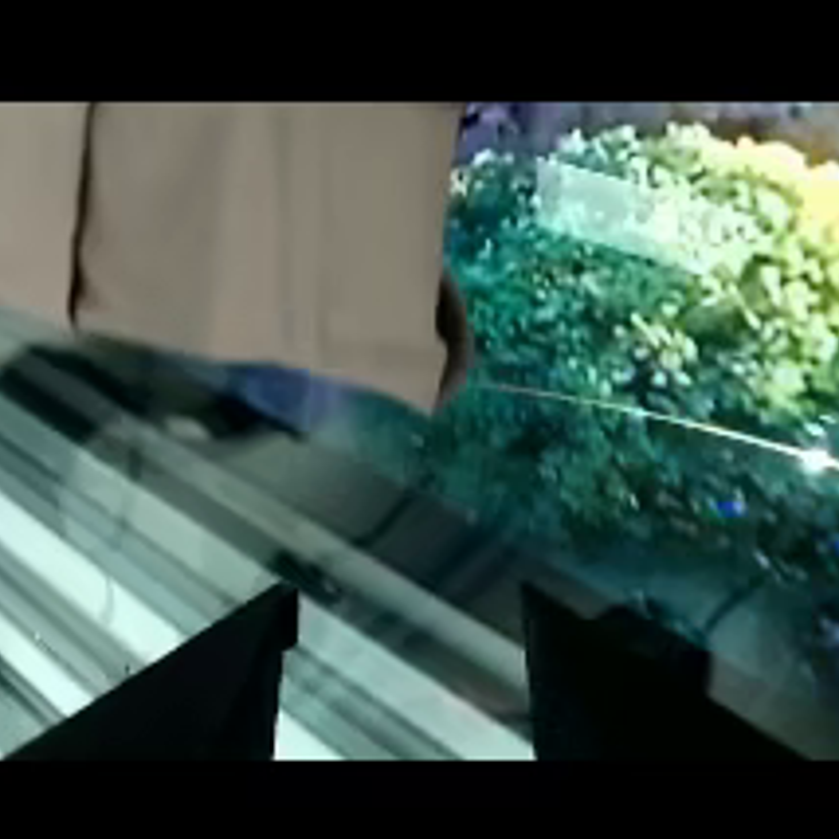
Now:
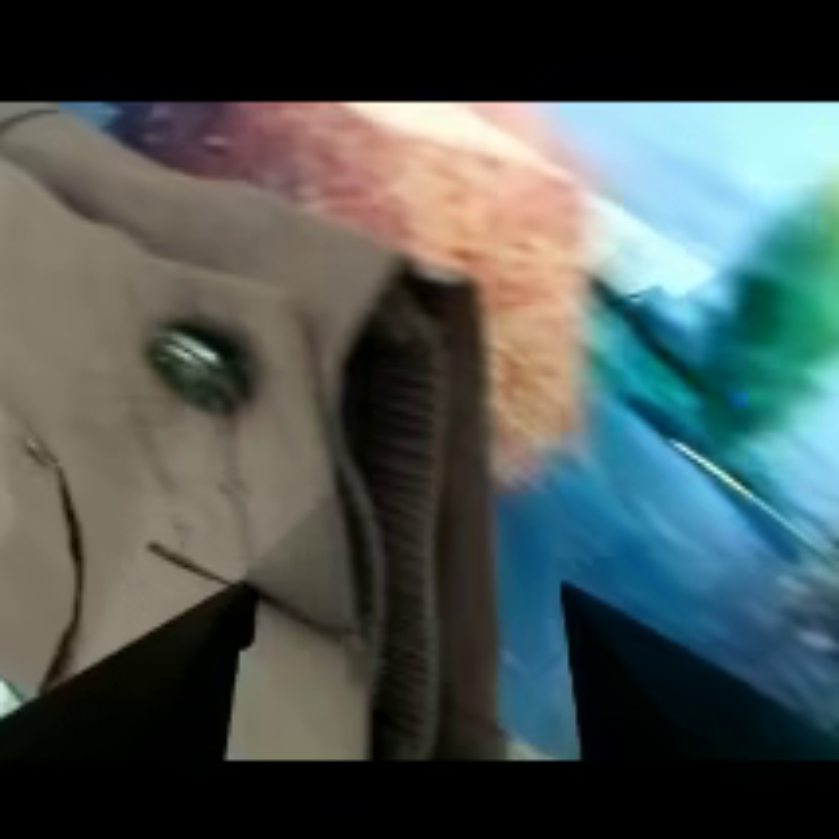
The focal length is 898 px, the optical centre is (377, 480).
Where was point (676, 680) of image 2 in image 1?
on the gripper
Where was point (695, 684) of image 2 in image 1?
on the gripper
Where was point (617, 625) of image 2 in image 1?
on the gripper
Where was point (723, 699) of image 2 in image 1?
on the gripper
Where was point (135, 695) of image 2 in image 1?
on the gripper
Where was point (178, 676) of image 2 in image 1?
on the gripper
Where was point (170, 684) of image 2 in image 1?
on the gripper
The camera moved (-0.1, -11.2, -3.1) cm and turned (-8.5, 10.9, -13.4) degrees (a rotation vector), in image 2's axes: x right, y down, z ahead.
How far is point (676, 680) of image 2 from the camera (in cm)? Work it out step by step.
In image 1: it moves with the camera, so can't triangulate
Depth ≈ 14.8 cm
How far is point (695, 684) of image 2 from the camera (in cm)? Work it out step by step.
In image 1: it moves with the camera, so can't triangulate
Depth ≈ 14.7 cm
